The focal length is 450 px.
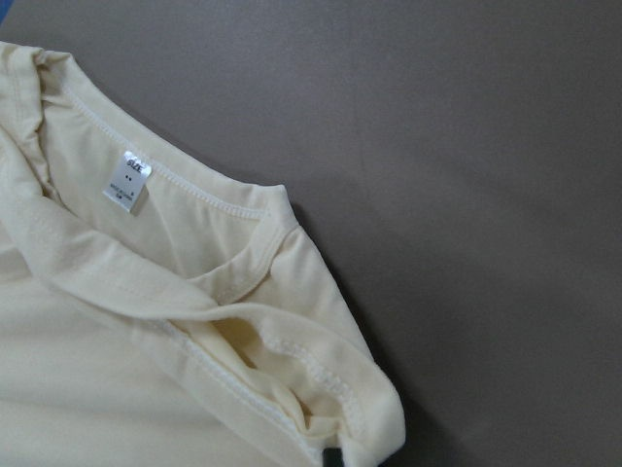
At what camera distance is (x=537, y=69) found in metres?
0.184

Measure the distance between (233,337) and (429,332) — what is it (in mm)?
86

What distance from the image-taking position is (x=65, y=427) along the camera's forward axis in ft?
0.741

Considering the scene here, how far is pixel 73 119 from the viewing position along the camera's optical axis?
0.243 m

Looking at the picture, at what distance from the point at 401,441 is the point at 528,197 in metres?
0.108

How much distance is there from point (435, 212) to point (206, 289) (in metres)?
0.110

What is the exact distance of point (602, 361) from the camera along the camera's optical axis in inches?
6.79

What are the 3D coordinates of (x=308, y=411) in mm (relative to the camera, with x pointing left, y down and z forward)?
(1, 71, 179)

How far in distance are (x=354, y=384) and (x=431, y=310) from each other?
47mm

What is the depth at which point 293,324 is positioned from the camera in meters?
0.185

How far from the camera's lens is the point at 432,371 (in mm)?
189

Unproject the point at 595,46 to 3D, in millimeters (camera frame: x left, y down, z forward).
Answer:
(-113, -74, 179)

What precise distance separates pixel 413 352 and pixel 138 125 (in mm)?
176

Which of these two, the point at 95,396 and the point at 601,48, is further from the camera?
the point at 95,396

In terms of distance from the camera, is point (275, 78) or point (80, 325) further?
point (80, 325)

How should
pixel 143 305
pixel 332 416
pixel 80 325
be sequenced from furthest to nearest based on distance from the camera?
pixel 80 325 → pixel 143 305 → pixel 332 416

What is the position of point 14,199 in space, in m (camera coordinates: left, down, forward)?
(0.158, -0.017, 0.237)

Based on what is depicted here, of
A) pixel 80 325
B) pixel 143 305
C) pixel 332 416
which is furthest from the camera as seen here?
pixel 80 325

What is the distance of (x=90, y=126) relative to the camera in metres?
0.240

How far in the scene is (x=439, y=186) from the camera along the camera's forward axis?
0.192 meters

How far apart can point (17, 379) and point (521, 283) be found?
0.253 metres

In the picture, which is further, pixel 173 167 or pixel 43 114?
pixel 43 114

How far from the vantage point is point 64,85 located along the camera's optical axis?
248 mm
